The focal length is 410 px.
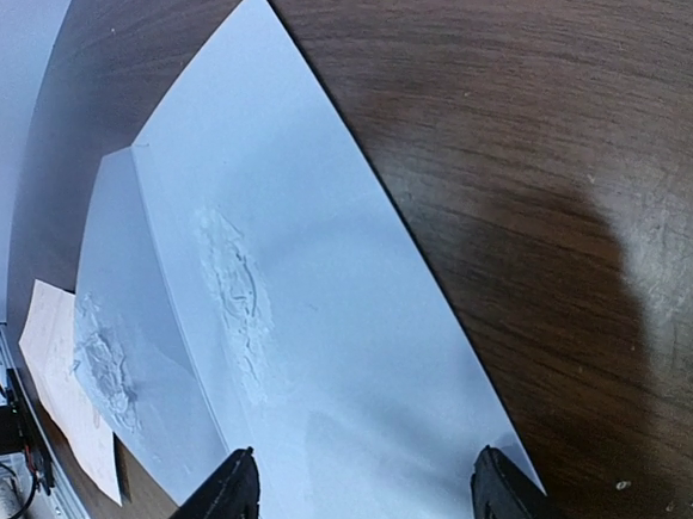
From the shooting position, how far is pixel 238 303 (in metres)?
0.145

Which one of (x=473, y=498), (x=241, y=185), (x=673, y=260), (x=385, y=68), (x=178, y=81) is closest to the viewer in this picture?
(x=673, y=260)

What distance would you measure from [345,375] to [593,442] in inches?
2.84

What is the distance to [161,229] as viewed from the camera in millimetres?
177

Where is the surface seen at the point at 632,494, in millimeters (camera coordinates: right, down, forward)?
(70, 59, 71)

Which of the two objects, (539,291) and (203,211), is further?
(203,211)

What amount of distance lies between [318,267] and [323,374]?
33 millimetres

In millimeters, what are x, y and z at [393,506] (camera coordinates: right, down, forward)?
(14, 75, 107)

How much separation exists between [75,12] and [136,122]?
346mm

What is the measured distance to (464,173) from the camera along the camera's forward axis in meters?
0.101

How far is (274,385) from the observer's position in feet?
0.438

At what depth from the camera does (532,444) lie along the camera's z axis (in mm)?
87

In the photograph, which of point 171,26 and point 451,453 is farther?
point 171,26

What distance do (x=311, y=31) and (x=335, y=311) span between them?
101 millimetres

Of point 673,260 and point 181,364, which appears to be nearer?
point 673,260

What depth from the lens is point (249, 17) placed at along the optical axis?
153 mm

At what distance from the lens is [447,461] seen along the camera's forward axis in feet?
0.325

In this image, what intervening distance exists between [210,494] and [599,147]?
4.58 inches

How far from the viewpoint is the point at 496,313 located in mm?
95

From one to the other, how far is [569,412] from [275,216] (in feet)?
0.352

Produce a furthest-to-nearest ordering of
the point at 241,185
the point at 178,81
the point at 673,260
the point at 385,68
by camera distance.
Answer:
the point at 178,81 → the point at 241,185 → the point at 385,68 → the point at 673,260

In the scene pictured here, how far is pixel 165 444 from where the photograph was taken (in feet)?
0.518

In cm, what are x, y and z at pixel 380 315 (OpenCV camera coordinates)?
(0.9, 1.6, 11.2)
